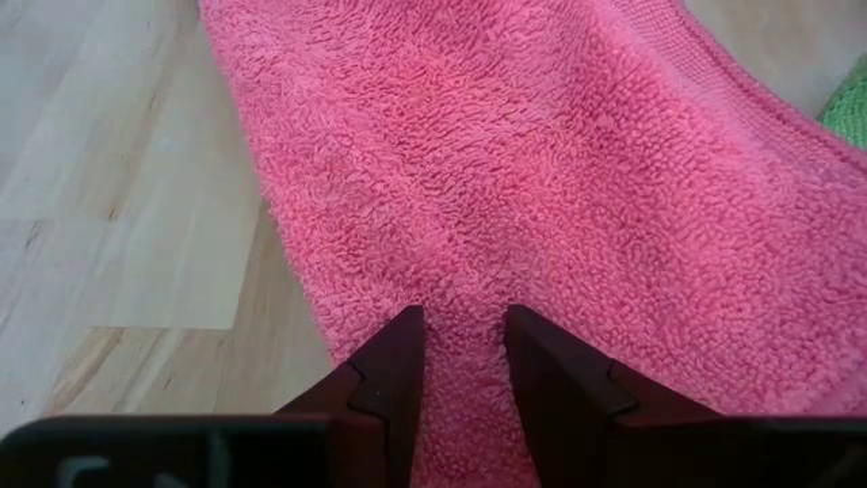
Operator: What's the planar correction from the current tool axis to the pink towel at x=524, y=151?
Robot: right 1.7 centimetres and up 3.6 centimetres
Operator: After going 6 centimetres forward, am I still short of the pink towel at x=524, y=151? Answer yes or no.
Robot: no
